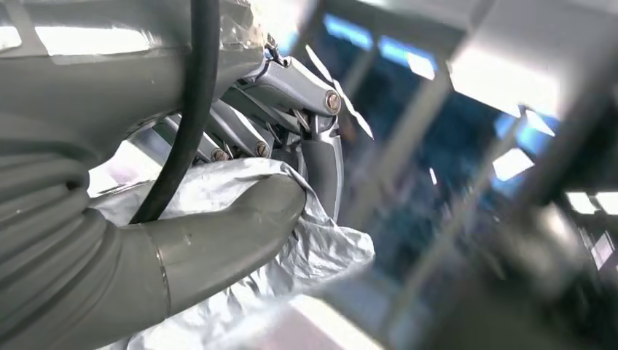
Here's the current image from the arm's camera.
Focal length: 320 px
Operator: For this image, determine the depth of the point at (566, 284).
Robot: 1.82 meters
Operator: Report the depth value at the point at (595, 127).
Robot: 1.80 meters
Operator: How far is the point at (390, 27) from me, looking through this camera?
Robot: 2.27 meters
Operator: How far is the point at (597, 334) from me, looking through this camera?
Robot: 1.75 meters
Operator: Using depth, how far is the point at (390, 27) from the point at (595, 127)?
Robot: 1.41 meters
